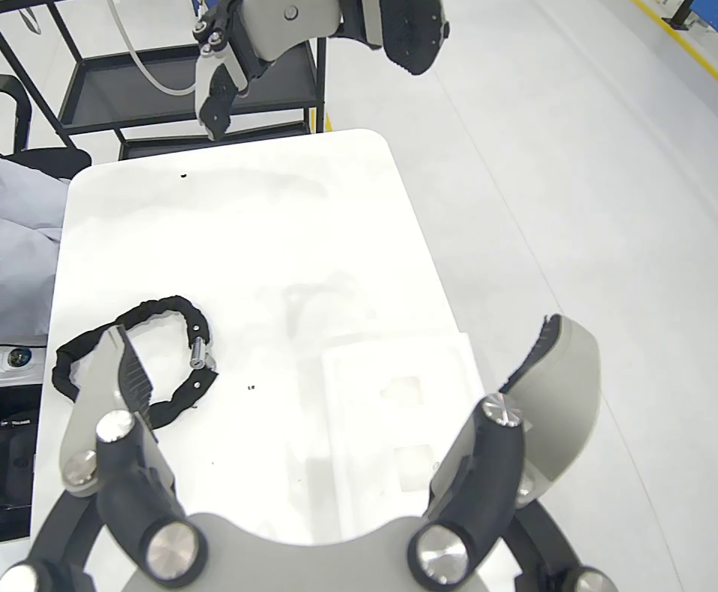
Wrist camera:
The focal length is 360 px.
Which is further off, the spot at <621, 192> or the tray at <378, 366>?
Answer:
spot at <621, 192>
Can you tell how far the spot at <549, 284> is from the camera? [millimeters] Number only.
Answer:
1320
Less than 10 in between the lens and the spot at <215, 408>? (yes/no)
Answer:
No
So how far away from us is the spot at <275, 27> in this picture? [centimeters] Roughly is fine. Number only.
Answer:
21
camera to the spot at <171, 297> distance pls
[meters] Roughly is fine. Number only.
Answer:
0.49
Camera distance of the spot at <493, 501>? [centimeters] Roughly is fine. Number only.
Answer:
7
